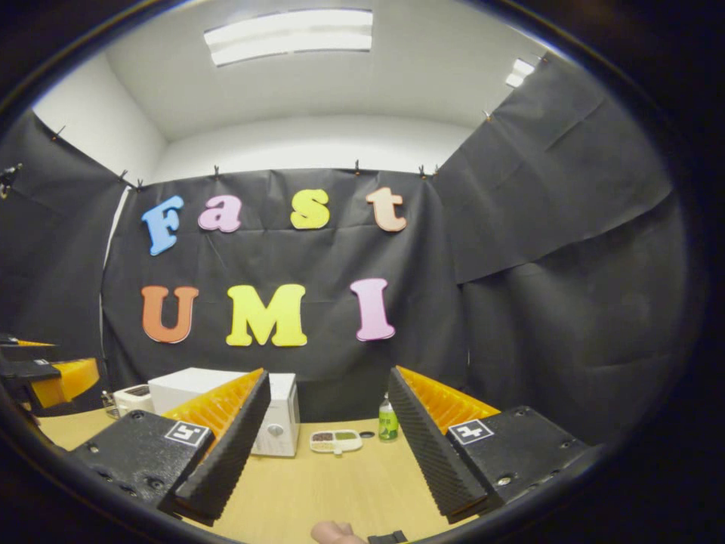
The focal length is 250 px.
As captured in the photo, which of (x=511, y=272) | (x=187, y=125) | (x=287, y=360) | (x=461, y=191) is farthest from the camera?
(x=187, y=125)

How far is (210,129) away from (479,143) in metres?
2.242

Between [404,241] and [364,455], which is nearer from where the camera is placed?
[364,455]

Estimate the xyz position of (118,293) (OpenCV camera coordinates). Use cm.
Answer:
(-113.0, 11.3, 67.9)

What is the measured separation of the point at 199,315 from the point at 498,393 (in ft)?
4.282

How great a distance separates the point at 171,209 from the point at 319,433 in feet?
4.263

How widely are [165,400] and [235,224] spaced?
90.1cm

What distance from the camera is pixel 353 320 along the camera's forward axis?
0.969 m

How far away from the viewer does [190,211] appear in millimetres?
924

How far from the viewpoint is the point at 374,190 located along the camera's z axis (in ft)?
3.951

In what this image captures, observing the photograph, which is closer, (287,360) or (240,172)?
(287,360)

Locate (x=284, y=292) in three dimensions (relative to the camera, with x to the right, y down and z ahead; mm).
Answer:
(-325, 99, 971)

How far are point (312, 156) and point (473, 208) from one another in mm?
1221

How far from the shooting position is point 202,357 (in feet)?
2.627

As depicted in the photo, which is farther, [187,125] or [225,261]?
[187,125]

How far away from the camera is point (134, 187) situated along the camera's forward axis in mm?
800

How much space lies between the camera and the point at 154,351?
0.727 metres

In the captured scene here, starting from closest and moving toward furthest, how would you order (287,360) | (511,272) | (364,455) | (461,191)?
(364,455) < (511,272) < (287,360) < (461,191)

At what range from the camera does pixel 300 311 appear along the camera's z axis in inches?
37.56

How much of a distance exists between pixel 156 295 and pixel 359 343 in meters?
0.945

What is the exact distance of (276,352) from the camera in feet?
2.887

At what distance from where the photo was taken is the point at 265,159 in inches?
58.79

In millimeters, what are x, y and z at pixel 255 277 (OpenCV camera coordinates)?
(-456, 27, 965)
